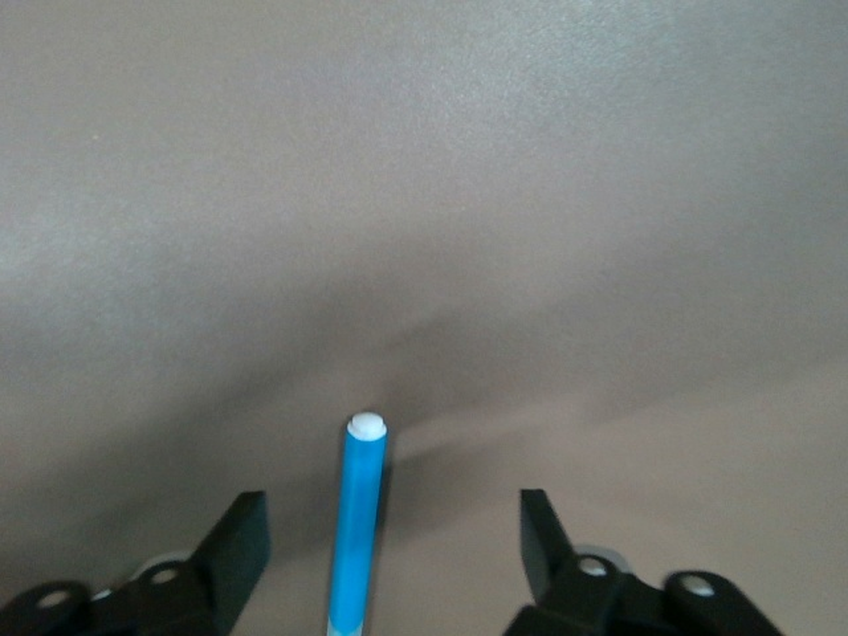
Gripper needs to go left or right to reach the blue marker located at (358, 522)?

Left

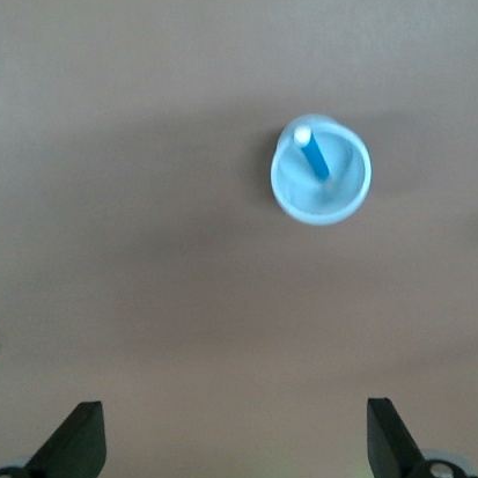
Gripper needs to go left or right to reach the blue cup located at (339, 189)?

Right

